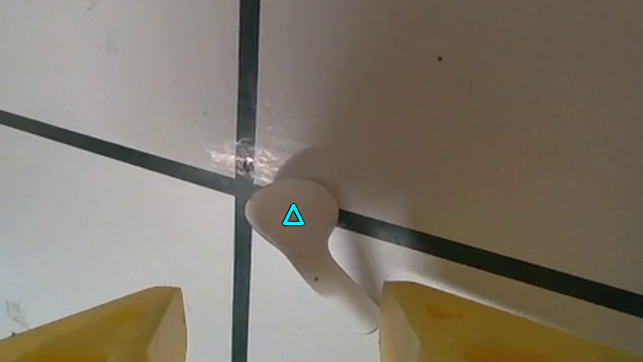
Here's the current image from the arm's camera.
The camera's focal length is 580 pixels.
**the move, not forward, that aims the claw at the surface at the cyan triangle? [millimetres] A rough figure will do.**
2 mm right, 9 mm up

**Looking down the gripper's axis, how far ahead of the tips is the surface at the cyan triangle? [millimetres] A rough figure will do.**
14 mm

